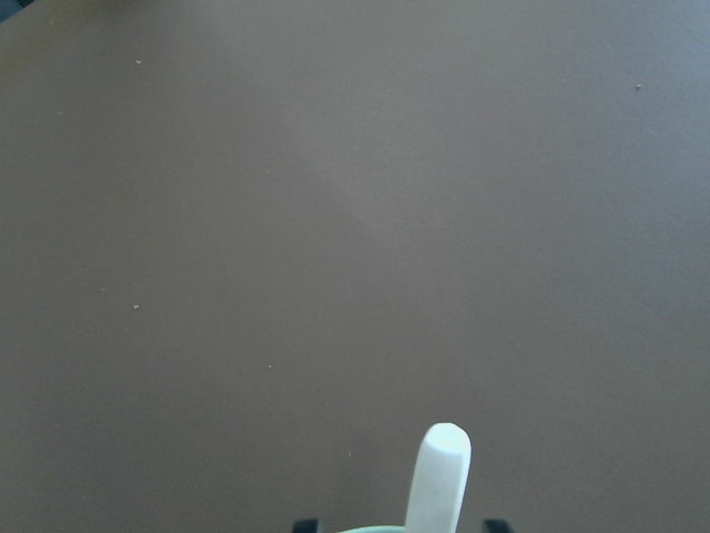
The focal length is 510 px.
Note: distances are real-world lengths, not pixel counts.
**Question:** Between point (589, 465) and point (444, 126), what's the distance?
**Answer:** 21.2 cm

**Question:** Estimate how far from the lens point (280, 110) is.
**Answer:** 36.4 cm

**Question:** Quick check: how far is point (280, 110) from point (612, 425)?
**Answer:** 28.3 cm

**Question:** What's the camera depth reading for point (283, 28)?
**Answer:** 40.5 cm

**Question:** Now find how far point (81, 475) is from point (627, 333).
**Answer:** 29.1 cm

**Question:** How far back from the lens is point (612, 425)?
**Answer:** 23.5 cm

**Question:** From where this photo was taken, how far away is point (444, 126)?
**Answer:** 33.1 cm

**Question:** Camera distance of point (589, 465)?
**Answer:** 23.0 cm

